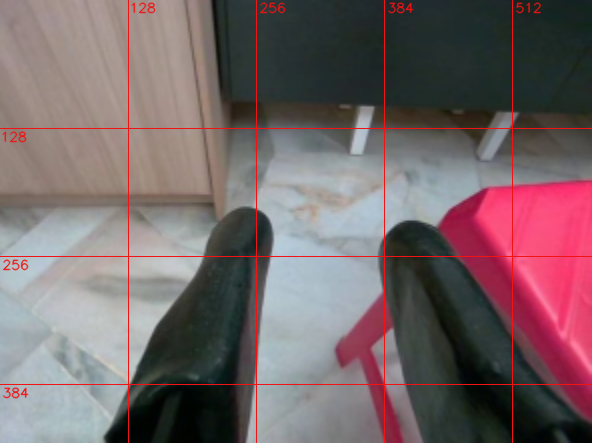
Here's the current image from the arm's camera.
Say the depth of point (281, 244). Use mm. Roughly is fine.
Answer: Approximately 861 mm
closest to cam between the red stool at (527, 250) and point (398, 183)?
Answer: The red stool at (527, 250)
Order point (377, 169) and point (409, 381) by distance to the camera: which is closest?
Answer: Point (409, 381)
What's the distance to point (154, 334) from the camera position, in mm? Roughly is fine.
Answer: Approximately 62 mm
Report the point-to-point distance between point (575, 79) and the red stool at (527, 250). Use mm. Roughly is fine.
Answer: Approximately 783 mm
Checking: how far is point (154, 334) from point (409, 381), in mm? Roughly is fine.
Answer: Approximately 59 mm
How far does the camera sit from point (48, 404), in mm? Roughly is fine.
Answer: Approximately 599 mm
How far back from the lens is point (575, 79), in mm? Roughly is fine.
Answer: Approximately 851 mm
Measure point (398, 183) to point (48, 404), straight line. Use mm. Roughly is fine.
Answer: Approximately 903 mm
